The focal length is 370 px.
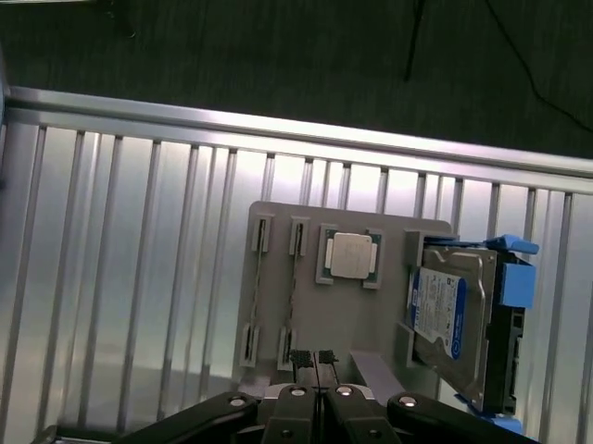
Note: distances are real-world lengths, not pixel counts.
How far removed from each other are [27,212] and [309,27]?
3.812 ft

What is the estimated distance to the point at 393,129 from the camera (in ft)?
4.105

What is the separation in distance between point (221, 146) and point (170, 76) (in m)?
1.005

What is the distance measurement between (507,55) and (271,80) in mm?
848

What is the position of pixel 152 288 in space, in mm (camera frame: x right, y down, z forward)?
(-147, 64, 373)

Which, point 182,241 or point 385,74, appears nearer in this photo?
point 182,241

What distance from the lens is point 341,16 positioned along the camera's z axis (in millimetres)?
1266

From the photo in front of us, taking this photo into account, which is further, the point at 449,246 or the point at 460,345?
the point at 449,246

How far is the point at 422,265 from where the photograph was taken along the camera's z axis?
33.6cm

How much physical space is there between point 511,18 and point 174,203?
148.2 centimetres

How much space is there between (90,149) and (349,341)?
33.2cm

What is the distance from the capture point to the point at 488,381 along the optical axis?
0.733 ft

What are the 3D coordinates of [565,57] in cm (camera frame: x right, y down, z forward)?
(97.5, -61.0, 130.3)

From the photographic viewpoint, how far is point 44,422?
0.368 m

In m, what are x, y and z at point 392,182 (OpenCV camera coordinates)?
(0.101, -0.046, 0.382)

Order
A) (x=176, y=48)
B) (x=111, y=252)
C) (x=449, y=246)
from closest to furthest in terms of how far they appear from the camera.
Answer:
(x=449, y=246) < (x=111, y=252) < (x=176, y=48)

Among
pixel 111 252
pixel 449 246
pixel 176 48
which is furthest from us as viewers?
pixel 176 48

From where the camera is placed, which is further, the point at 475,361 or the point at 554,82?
the point at 554,82

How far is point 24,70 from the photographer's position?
1.204 m

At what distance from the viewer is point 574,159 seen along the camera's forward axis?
0.387 meters

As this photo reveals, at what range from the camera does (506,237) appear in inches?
8.85

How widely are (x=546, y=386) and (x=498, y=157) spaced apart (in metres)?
0.248

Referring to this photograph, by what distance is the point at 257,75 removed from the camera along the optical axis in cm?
123.9
